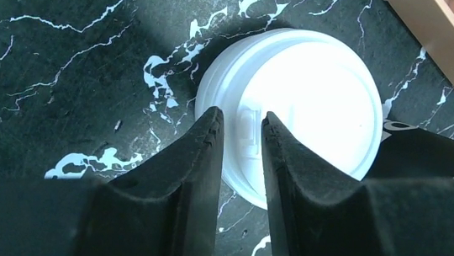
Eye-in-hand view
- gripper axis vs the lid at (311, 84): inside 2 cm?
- nope
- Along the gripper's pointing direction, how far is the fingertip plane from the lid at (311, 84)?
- 1.9 cm
